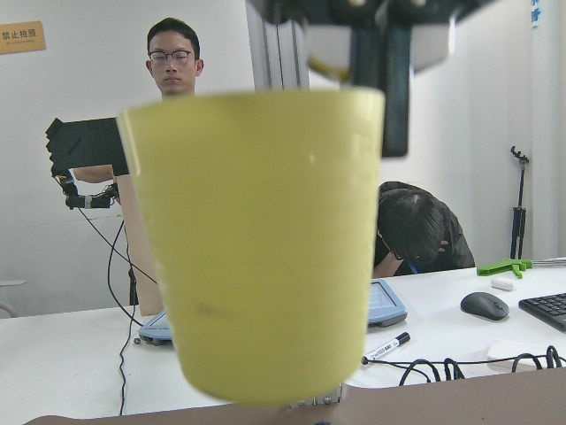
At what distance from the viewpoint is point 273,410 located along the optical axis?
52.1 centimetres

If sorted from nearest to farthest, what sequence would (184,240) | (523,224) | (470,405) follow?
(184,240)
(470,405)
(523,224)

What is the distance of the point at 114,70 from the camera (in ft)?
7.484

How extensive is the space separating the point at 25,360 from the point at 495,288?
1181mm

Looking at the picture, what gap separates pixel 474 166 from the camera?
8.103ft

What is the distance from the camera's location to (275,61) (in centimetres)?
45.8

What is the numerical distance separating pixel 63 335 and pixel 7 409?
32.7 cm

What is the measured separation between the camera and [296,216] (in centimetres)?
17.0

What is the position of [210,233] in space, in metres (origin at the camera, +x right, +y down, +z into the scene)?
(-0.031, 0.008, 0.172)

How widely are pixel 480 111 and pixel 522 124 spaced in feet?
0.840

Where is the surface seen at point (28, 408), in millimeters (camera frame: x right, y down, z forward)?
(-478, 363, 767)

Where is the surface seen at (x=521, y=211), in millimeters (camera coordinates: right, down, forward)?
(1415, -23, 2444)

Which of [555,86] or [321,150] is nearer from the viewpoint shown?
[321,150]

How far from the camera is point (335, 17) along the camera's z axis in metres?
0.274

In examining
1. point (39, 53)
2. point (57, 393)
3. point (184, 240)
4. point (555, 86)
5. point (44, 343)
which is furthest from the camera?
point (39, 53)

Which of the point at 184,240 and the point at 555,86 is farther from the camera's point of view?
the point at 555,86

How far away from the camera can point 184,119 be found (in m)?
0.158

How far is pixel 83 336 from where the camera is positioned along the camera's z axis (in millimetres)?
1068

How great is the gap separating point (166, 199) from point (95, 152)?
1025mm

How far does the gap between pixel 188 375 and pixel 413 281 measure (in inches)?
42.26

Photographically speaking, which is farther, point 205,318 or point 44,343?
point 44,343

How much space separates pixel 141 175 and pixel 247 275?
0.064 meters

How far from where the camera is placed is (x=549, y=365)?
604mm
